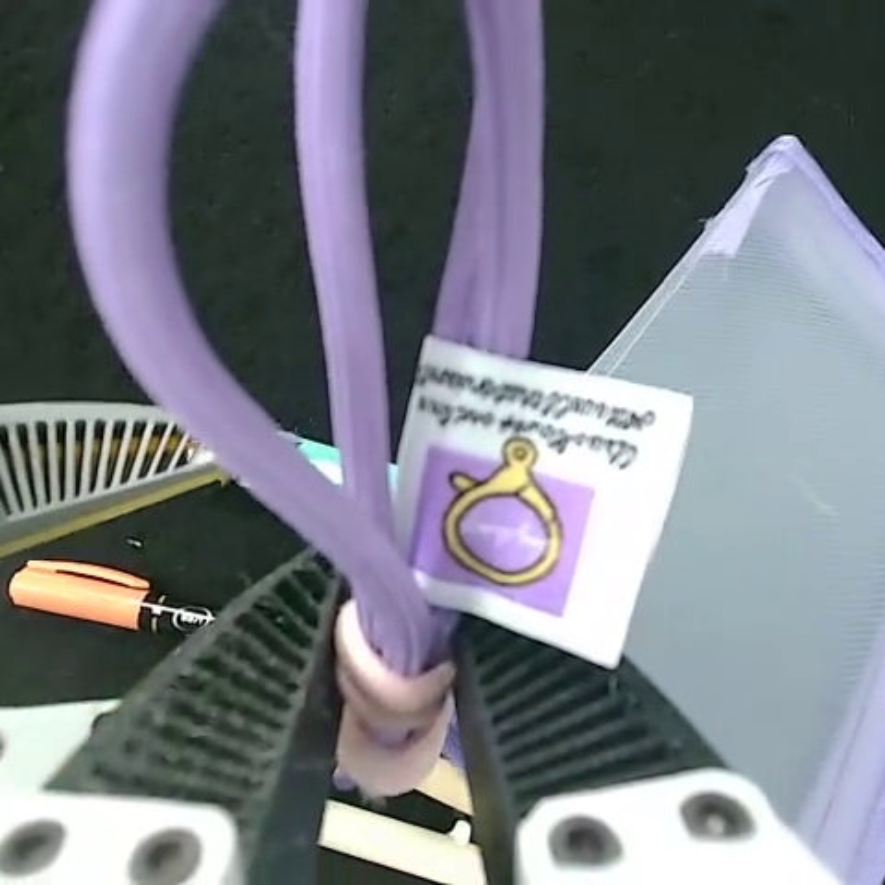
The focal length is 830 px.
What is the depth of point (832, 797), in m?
0.248
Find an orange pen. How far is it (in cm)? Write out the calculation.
Location: (80, 590)
Endpoints: (105, 624), (117, 570)
Size in pixels = √((117 − 105)² + (624 − 570)²) = 55 px
True size ≈ 1.7 cm
Depth = focal length × true size ÷ size in pixels = 830 × 1.7 ÷ 55 = 25.7 cm
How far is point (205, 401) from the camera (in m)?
0.077
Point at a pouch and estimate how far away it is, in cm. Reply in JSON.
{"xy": [790, 500], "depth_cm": 27.4}
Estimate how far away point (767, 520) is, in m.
0.272
